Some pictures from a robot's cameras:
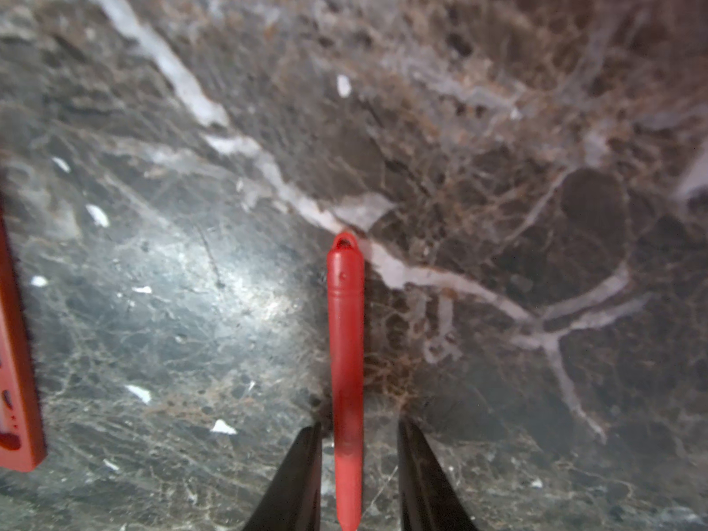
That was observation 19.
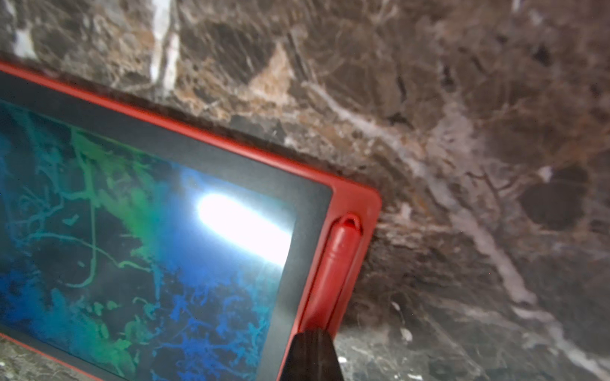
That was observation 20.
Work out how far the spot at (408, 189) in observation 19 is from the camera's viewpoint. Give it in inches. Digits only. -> 2.7
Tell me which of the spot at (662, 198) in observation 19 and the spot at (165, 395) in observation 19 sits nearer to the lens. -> spot at (662, 198) in observation 19
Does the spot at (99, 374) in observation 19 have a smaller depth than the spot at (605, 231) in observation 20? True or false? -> false
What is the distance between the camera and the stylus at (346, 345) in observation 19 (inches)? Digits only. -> 3.1
